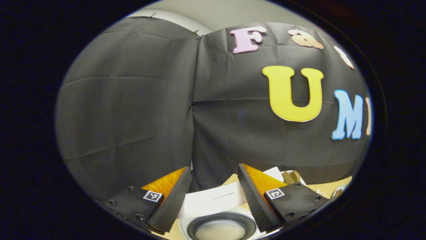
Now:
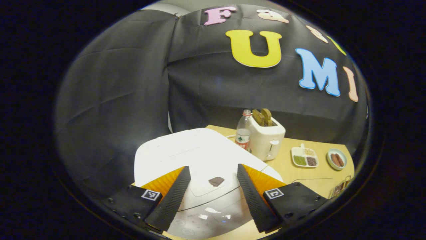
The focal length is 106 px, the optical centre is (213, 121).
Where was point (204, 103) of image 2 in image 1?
[232, 155]
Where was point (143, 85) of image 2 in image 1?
[165, 129]
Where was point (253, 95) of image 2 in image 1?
[286, 152]
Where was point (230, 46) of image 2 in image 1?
[268, 91]
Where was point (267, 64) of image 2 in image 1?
[307, 117]
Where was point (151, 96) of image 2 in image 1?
[174, 140]
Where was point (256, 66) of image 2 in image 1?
[294, 120]
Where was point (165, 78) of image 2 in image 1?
[189, 121]
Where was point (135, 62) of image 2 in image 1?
[154, 100]
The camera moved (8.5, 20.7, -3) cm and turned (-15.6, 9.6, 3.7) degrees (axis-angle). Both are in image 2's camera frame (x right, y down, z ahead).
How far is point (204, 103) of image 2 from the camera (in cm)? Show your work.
Same point in image 1: (232, 155)
Lens distortion: too large to triangulate
Depth: about 74.8 cm
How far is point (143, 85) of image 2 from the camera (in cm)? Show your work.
Same point in image 1: (165, 129)
Lens distortion: too large to triangulate
Depth: about 61.0 cm
